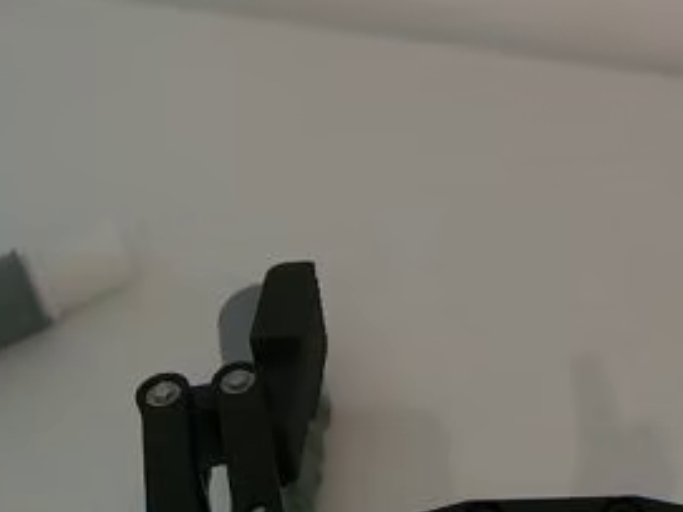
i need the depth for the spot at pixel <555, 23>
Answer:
16.1 in.
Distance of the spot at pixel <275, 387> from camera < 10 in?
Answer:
Yes.
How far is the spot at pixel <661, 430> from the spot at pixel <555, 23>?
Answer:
7.8 in.
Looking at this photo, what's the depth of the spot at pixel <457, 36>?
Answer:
17.0 in.
